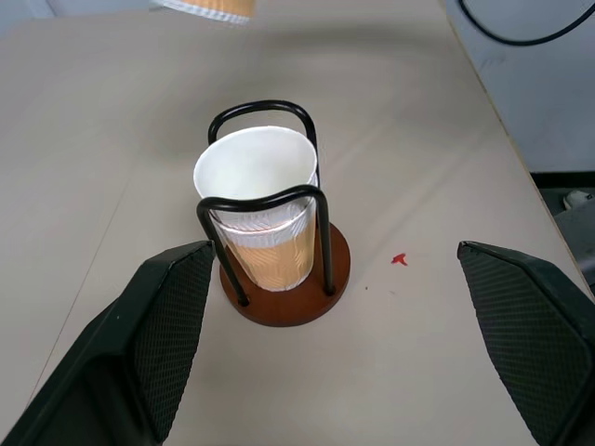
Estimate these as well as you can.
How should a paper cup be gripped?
Gently, so it doesn't get crushed
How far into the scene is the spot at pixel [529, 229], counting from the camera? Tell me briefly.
30.1 centimeters or so.
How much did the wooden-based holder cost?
Can't tell from the photo
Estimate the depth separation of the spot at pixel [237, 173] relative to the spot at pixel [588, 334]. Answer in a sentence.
It's 18.0 centimeters deeper.
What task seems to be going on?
Stacking paper cups in a holder
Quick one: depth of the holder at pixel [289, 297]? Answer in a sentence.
That's 28.0 centimeters.
